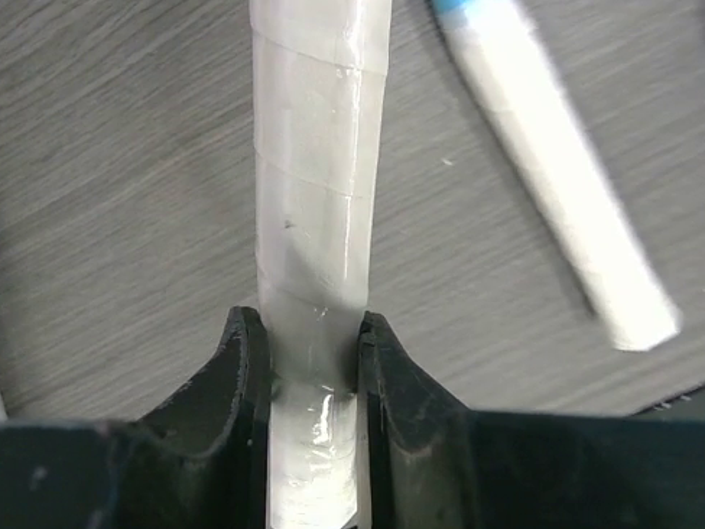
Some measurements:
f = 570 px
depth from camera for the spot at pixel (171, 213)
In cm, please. Around 21.5 centimetres.
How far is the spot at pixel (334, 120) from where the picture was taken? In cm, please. I'd estimate 10.2 centimetres.
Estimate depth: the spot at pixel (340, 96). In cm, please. Its depth is about 10.0 centimetres.
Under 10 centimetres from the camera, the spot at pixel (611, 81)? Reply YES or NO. NO
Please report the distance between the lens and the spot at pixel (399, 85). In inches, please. It's roughly 7.9 inches from the lens.
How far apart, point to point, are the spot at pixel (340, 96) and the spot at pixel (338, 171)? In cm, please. Approximately 1.4 centimetres.
